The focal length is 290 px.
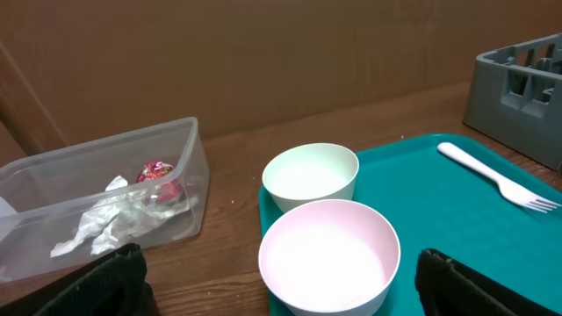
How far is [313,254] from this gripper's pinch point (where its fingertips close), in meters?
0.199

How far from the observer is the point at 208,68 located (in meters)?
0.562

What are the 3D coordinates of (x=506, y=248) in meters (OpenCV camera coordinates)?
(0.205, 0.082, 0.258)

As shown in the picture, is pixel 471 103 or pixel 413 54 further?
pixel 413 54

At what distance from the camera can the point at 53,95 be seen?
22.46 inches

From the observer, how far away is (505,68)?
1.201 ft

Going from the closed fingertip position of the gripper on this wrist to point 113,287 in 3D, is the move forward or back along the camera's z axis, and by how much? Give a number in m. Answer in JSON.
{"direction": "back", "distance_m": 0.018}

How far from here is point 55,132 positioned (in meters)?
0.612

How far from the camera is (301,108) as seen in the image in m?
0.614

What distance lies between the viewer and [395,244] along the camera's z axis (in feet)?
0.760

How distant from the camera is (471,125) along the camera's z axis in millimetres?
447

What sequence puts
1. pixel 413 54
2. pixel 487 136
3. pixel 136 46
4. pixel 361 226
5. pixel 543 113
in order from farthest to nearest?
1. pixel 413 54
2. pixel 136 46
3. pixel 487 136
4. pixel 543 113
5. pixel 361 226

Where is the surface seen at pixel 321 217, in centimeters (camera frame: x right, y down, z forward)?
(4.0, 6.0, 29.2)

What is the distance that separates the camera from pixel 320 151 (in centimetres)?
39.3

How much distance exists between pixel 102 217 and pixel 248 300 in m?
0.195

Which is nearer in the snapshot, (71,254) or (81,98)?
(71,254)

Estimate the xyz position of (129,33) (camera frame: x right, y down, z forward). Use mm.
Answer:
(-282, -231, 521)

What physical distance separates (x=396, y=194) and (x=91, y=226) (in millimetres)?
367

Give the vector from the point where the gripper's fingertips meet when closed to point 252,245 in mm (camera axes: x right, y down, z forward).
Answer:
(-34, 67, 237)

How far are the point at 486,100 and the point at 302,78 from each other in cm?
31.8

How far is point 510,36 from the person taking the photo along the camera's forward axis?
571 millimetres

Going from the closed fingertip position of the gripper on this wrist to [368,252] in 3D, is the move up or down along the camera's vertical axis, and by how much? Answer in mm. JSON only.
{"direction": "down", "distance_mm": 54}

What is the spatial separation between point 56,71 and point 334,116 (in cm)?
55.3

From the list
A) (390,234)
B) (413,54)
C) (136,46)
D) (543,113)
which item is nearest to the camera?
(390,234)

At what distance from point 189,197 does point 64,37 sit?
43.5cm

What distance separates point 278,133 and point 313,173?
197 millimetres
